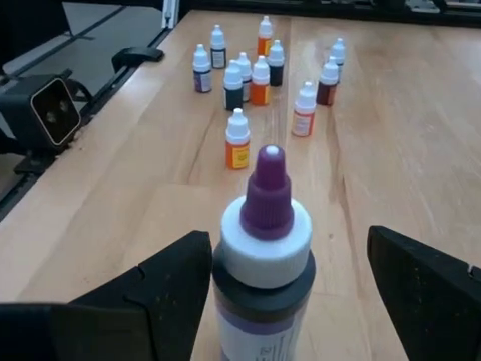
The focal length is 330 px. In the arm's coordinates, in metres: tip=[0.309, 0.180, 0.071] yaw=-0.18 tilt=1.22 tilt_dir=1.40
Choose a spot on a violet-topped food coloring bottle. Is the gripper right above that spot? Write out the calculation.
Violet-topped food coloring bottle: at (264, 241)
Where the gripper would land: (291, 237)
Gap right in the image ≈ -0.009 m
Gap up in the image ≈ -0.013 m
Image right, in the arm's axes = (cos(yaw), sin(yaw)) = (cos(-0.18), sin(-0.18)) = (0.984, -0.179)
Image up, in the arm's axes = (-sin(yaw), cos(yaw)) = (0.179, 0.984)
Move = gap right × image right + gap up × image up = -0.009 × (0.984, -0.179) + (-0.013) × (0.179, 0.984) = (-0.011, -0.011) m
New position = tip + move = (0.309, 0.180) + (-0.011, -0.011) = (0.298, 0.169) m
Distance to move = √((-0.011)² + (-0.011)²) = 0.016 m
Lined up (within 0.02 m)? 0.016 < 0.02, so yes
